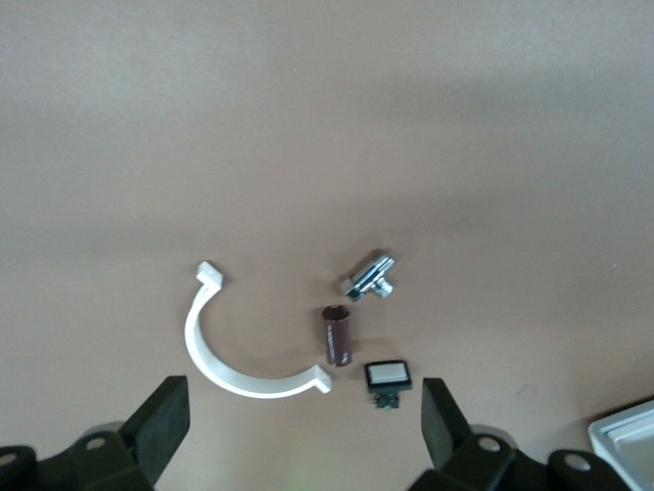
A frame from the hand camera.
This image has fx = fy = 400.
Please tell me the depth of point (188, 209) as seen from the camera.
approximately 37.8 centimeters
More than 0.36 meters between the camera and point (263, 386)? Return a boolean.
true
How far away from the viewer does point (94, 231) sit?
approximately 38.3 centimeters
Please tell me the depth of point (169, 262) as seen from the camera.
approximately 40.0 centimeters
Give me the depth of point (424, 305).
approximately 43.5 centimeters
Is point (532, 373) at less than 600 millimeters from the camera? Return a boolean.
true
